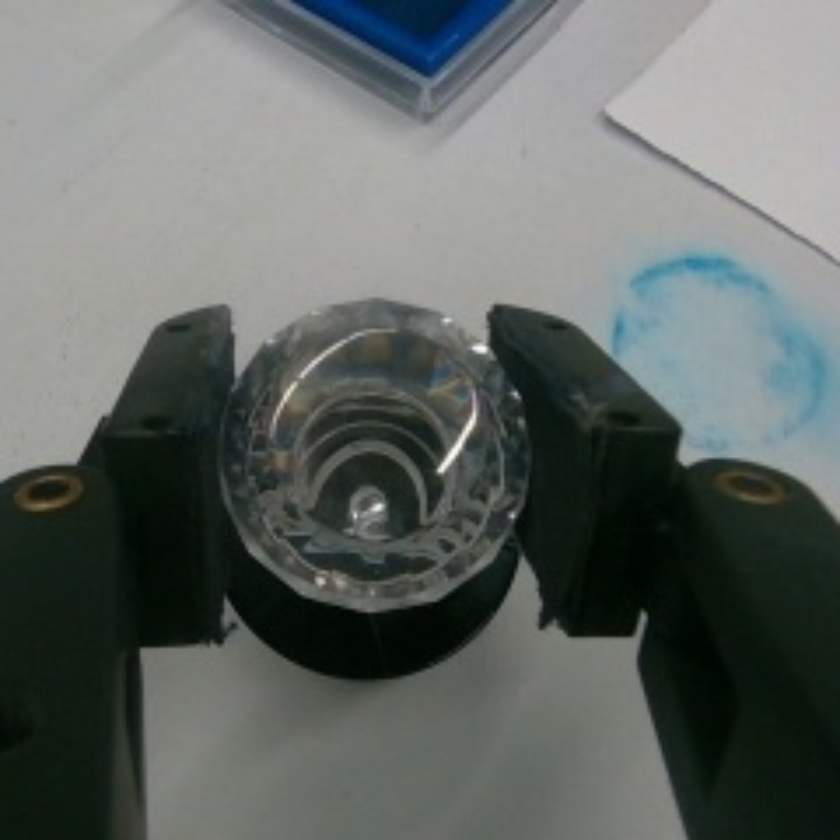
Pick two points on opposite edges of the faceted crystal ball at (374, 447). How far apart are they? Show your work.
Real size ≈ 3.9 cm
Edges: (374, 302), (374, 610)
Apparent size = 610 − 302 = 308 px
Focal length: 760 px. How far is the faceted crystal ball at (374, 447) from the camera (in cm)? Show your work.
Distance = focal length × real size ÷ apparent size = 760 × 3.9 ÷ 308 = 9.6 cm
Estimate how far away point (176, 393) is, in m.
0.089
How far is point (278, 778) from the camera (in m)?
0.144
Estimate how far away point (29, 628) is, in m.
0.061
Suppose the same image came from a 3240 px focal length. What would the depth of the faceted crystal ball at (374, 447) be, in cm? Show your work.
Distance = focal length × real size ÷ apparent size = 3240 × 3.9 ÷ 308 = 41.0 cm
